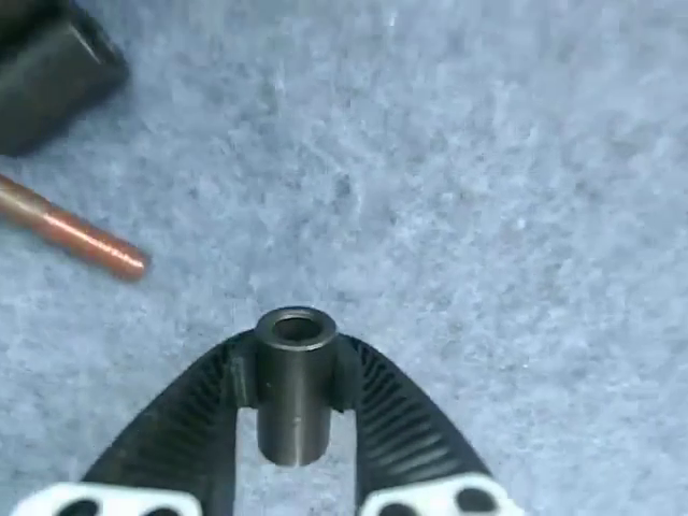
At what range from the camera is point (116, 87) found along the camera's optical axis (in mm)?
115

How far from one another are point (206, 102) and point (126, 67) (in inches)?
0.77

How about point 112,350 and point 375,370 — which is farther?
point 112,350

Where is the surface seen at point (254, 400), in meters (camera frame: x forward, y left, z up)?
(0.115, 0.023, -0.034)

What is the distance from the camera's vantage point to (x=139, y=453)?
0.273 ft

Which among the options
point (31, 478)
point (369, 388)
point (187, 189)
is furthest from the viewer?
point (31, 478)

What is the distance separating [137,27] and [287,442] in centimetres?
10.3

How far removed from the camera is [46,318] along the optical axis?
0.451 ft

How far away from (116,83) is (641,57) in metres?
0.125

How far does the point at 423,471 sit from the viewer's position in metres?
0.083

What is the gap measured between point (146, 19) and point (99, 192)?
4.4 centimetres

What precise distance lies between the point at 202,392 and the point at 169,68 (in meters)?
0.076

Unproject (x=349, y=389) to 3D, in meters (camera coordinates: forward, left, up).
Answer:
(0.111, 0.001, -0.030)

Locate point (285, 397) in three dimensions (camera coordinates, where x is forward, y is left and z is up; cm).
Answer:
(11.1, 1.5, -3.2)

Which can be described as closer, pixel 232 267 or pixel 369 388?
pixel 369 388

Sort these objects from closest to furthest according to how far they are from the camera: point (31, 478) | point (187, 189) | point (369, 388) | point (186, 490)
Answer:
point (186, 490) → point (369, 388) → point (187, 189) → point (31, 478)

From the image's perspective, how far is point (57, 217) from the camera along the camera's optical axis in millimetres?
125

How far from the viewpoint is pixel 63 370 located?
144mm

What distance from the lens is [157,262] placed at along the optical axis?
5.23 inches

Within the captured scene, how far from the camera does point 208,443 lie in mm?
87

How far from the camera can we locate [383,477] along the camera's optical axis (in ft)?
0.269

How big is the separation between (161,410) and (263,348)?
24mm

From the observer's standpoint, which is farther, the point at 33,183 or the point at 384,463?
the point at 33,183
